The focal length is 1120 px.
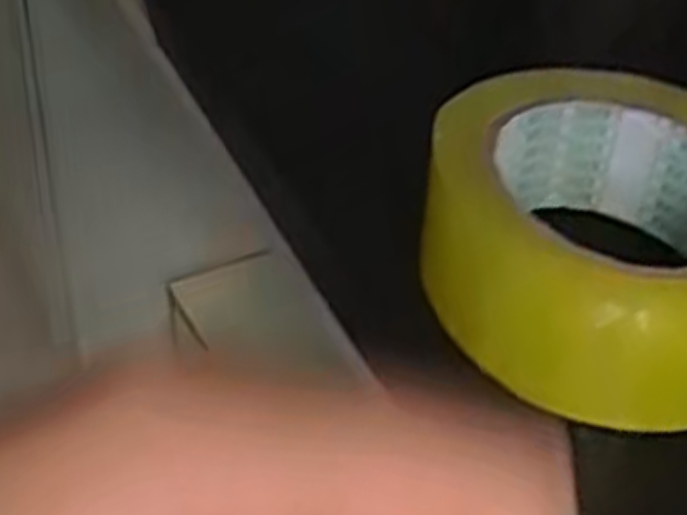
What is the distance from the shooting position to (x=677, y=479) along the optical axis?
0.986 ft

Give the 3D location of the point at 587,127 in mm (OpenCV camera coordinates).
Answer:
(75, -40, 348)

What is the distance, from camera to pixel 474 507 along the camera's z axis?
135 mm

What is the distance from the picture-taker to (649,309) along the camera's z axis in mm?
290

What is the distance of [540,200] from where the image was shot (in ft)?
1.199

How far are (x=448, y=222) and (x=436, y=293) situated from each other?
21mm

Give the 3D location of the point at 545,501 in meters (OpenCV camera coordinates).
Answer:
(0.025, 0.030, 0.138)

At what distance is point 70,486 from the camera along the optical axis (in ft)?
0.422

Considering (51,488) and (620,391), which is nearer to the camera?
(51,488)

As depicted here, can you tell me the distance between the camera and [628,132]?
346 millimetres

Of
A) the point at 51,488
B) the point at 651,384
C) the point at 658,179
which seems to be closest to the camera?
the point at 51,488

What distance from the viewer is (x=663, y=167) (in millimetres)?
345

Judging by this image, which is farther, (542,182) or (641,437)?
(542,182)

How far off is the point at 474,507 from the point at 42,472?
2.01 inches

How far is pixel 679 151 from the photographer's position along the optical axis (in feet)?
1.115

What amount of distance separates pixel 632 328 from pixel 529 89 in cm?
9.0

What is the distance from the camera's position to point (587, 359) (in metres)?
0.300

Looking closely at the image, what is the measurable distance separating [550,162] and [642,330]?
0.081 meters

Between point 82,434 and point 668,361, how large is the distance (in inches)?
7.78

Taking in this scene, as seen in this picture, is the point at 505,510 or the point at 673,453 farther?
the point at 673,453

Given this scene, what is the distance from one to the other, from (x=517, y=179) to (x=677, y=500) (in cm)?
11.0

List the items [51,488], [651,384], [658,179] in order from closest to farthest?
[51,488]
[651,384]
[658,179]

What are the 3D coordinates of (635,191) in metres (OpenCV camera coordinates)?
(0.092, -0.021, 0.356)
